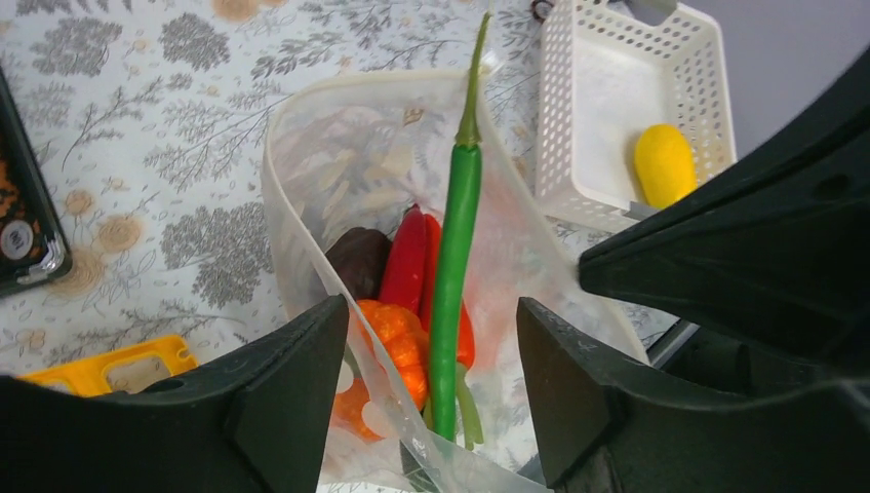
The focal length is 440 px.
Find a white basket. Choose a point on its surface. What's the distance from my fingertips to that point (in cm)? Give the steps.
Where the fingertips would meet: at (430, 307), depth ~ 14.9 cm
White basket: at (632, 74), depth ~ 58.4 cm
Forward = object depth - fingertip depth = 58.4 - 14.9 = 43.5 cm
Right of the fingertips ~ 26.3 cm
Down from the fingertips ~ -25.4 cm
Straight-line distance = sqrt(forward**2 + right**2 + down**2) = sqrt(43.5**2 + 26.3**2 + (-25.4)**2) = 56.8 cm
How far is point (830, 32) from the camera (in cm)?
51.3
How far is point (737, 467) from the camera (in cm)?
4.5
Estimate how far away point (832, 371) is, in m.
0.140
